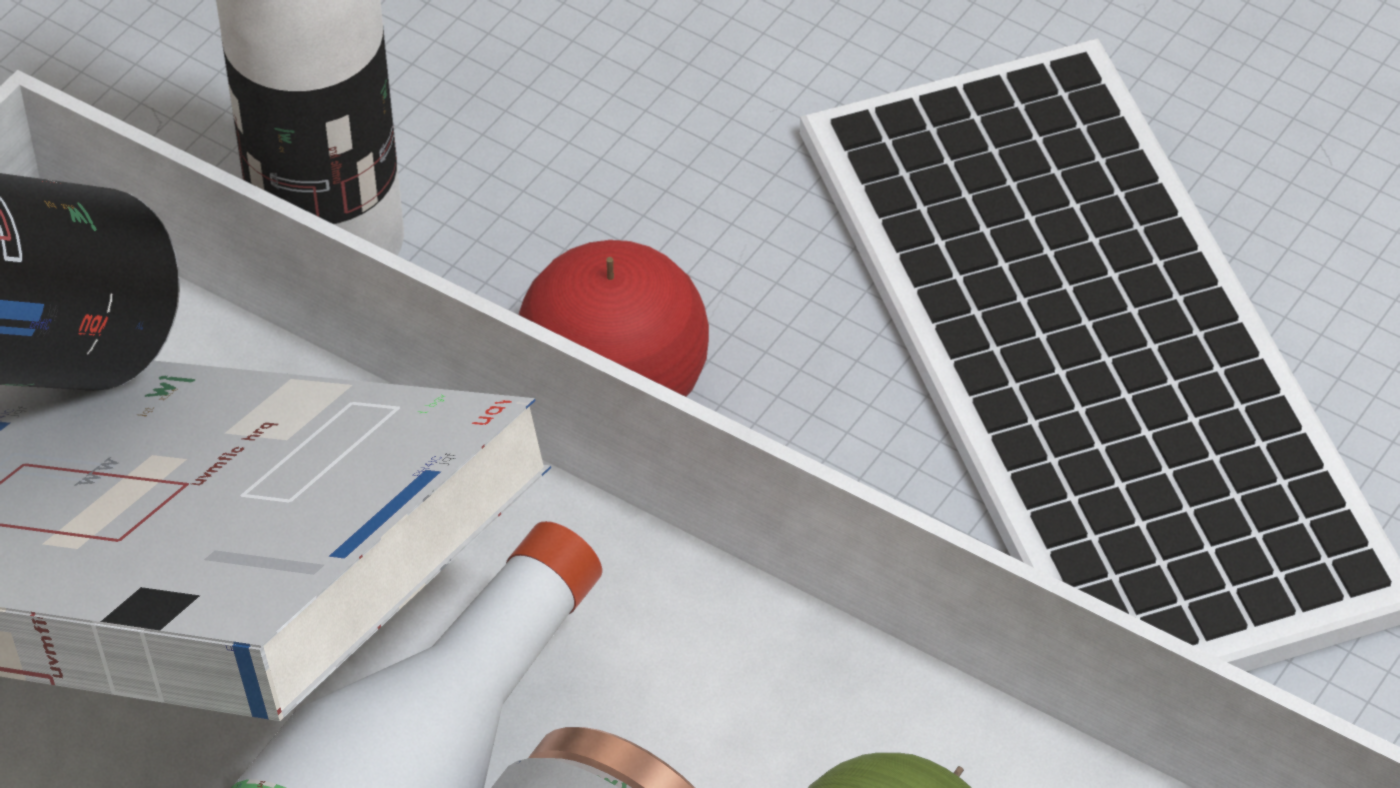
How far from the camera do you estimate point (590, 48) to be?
61.08 inches

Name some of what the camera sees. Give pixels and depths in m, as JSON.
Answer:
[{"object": "keyboard", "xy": [1104, 358], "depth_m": 1.428}]

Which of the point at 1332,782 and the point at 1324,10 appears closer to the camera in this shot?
the point at 1332,782

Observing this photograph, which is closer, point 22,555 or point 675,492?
point 22,555

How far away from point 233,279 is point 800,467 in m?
0.261

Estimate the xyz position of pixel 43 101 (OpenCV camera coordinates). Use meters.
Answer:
(-0.251, -0.112, 1.436)

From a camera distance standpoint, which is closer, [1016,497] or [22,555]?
[22,555]

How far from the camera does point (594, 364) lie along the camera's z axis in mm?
1349

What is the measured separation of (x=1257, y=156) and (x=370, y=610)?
1.540 feet

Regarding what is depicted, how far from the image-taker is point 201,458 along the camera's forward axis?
1.300m

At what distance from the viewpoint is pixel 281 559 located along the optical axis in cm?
122.2

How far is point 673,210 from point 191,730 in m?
0.302

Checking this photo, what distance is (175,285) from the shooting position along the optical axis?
134.7 centimetres

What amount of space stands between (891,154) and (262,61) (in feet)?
0.872

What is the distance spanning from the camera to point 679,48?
5.089 feet

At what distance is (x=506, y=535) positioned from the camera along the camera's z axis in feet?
4.564

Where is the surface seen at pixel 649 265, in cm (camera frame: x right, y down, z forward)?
(-1.9, -4.8, 139.3)

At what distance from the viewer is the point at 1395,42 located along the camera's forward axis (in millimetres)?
1551
